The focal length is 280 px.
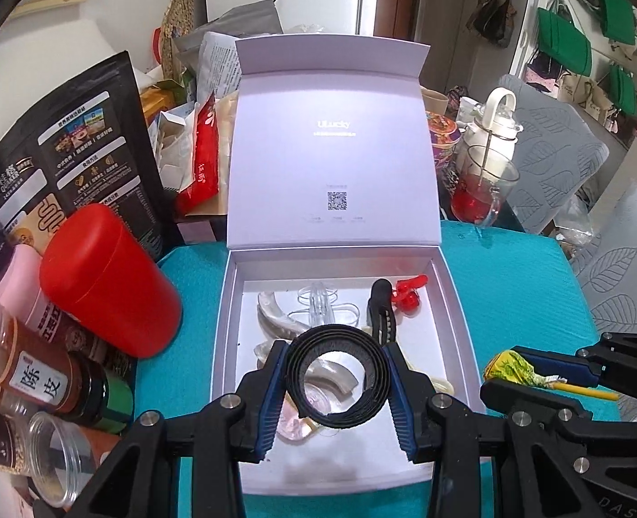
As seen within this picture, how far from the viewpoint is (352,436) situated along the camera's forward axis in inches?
8.39

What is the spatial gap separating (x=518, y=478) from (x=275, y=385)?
3.21 inches

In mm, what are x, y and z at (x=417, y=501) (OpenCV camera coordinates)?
(88, 221, 169)

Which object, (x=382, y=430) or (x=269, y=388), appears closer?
(x=269, y=388)

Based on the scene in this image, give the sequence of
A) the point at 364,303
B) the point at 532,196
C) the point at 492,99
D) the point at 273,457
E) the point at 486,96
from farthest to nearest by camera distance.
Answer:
1. the point at 486,96
2. the point at 532,196
3. the point at 492,99
4. the point at 364,303
5. the point at 273,457

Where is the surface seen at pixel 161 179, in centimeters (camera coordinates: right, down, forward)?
(-18.5, -9.6, 28.0)

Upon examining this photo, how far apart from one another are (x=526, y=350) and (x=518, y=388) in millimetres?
32

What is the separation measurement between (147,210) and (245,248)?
0.130 metres

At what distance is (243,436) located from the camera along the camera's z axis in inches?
2.57

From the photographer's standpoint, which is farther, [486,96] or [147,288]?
[486,96]

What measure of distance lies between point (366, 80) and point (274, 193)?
0.603ft

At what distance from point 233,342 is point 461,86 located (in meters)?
2.574

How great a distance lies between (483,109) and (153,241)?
527 millimetres

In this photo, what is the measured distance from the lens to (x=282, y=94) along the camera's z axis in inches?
11.09

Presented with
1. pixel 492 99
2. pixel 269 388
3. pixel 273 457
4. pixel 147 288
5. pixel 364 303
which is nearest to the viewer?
pixel 269 388

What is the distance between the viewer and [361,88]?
284mm

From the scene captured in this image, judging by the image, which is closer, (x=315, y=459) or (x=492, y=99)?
(x=315, y=459)

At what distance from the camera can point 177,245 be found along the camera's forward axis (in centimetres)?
33.8

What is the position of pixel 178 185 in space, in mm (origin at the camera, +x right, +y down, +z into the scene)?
(-167, -89, 292)

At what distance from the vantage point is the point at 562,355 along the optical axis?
96 mm

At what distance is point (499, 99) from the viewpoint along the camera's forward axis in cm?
31.7

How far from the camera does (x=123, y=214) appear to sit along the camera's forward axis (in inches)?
9.66

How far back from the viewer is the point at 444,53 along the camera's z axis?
2.129 metres
